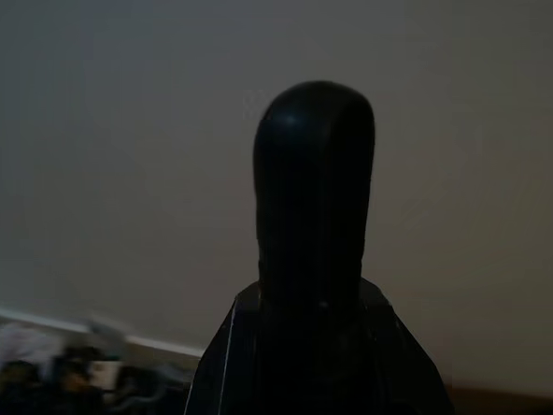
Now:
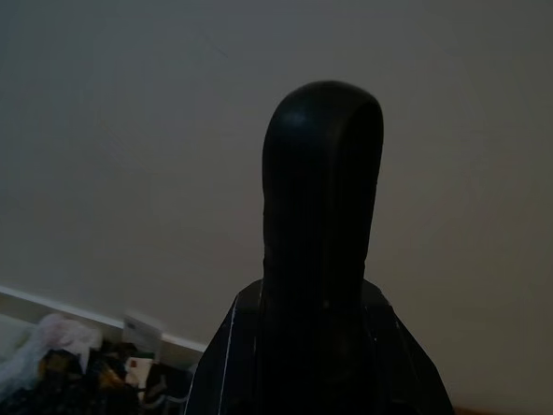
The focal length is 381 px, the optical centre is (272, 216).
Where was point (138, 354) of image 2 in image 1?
[102, 358]
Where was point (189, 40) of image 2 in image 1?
[141, 43]
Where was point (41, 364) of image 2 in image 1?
[0, 378]
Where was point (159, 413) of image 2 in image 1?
[127, 414]
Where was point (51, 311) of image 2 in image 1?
[7, 322]
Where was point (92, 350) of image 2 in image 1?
[53, 357]
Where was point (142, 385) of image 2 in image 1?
[107, 387]
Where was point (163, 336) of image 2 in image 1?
[129, 337]
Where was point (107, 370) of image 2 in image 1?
[70, 375]
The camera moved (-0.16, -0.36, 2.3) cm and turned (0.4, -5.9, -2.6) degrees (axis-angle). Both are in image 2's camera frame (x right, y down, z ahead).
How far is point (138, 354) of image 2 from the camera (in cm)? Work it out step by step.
In image 1: (102, 358)
Lens distortion: small
Corrected for the turn = (102, 358) rotated by (-0.4, 5.9, 2.6) degrees = (141, 349)
Shift in y = 349 - 354 = -5 px, too small to triangulate
Depth by eye ≈ 76.6 cm
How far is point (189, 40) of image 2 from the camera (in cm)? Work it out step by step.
In image 1: (141, 43)
Lens distortion: small
Corrected for the turn = (141, 43) rotated by (-0.4, 5.9, 2.6) degrees = (191, 46)
Shift in y = 46 - 40 = 6 px, too small to triangulate
Depth by eye ≈ 43.5 cm
